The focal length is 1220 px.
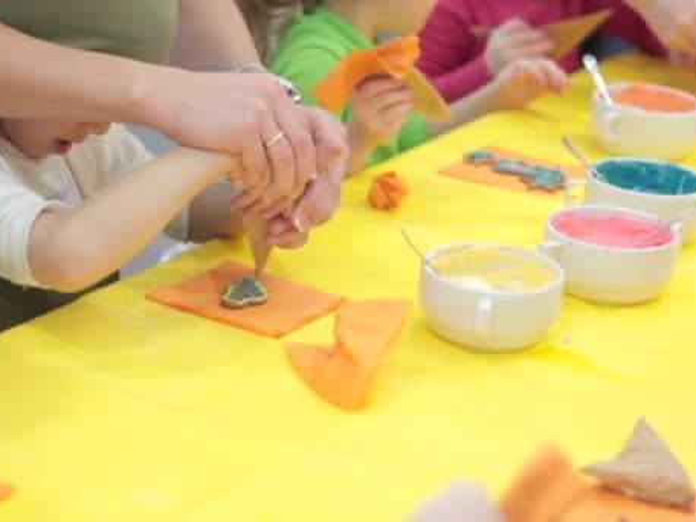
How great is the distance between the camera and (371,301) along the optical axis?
3.46 ft

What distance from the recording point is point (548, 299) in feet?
3.32

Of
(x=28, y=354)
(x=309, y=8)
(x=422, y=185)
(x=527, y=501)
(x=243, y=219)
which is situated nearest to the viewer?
(x=527, y=501)

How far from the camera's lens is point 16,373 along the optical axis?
921 mm

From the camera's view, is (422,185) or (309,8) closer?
(422,185)

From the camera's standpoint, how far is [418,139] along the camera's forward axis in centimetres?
182

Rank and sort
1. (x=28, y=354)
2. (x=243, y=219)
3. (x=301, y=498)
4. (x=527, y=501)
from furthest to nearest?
(x=243, y=219) → (x=28, y=354) → (x=301, y=498) → (x=527, y=501)

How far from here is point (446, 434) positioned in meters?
0.88

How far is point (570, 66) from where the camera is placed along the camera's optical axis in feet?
7.26

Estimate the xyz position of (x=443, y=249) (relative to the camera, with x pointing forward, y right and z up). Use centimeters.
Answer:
(111, 9, 1)

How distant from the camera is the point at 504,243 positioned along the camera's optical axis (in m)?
1.24

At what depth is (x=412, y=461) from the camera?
2.76 feet

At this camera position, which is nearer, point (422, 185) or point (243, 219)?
point (243, 219)

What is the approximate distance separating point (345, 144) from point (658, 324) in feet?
1.09

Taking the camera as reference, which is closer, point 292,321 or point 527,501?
point 527,501

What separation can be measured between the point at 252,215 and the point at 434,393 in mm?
287

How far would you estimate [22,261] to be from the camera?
39.5 inches

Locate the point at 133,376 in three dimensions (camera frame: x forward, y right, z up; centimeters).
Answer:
(93, -16, -9)

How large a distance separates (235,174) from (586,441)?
1.30 ft

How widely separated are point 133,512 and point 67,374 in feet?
0.63

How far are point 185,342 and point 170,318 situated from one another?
5 cm

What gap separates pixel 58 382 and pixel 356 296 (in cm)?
30

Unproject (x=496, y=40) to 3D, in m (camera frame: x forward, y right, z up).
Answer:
(2.01, 0.24, 0.36)
